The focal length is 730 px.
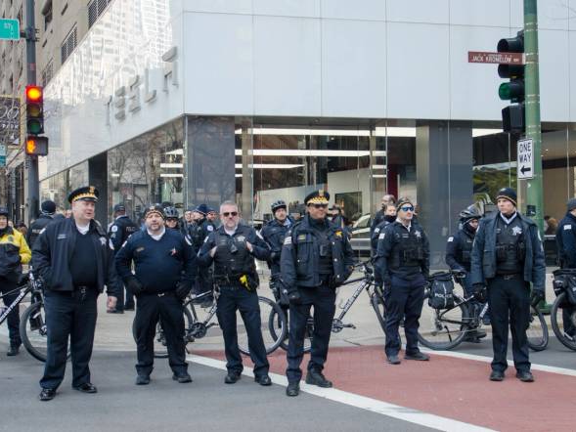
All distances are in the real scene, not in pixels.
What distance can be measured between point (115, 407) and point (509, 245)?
4.28m

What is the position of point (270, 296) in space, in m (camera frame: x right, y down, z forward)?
(-0.37, 1.71, 15.46)

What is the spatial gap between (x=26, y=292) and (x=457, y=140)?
13483mm

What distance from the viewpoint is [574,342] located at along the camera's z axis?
9.25 metres

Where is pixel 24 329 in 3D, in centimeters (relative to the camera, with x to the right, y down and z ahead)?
(-310, 134, 864)

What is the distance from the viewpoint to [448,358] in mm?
8965

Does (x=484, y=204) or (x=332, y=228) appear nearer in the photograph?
(x=332, y=228)

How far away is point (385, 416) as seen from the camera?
20.6 feet

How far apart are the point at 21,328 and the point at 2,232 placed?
1662 mm

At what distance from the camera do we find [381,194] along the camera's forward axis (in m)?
19.8

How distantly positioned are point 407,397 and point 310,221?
6.43 ft

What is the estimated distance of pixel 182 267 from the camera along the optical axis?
7914mm

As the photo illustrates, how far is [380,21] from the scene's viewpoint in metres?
18.8

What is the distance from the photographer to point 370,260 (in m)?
9.74

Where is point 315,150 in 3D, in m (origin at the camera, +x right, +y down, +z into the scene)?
(0.74, -1.78, 19.67)

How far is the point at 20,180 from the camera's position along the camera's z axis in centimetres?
5298

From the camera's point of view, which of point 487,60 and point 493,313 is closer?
point 493,313

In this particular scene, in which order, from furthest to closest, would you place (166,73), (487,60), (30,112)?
(166,73) → (30,112) → (487,60)

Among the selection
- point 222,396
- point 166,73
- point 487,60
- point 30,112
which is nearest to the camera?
point 222,396

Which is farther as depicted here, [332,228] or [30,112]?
[30,112]

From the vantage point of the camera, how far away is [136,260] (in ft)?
25.2

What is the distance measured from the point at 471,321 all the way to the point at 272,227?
3.43 meters

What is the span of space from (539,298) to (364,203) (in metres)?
11.9
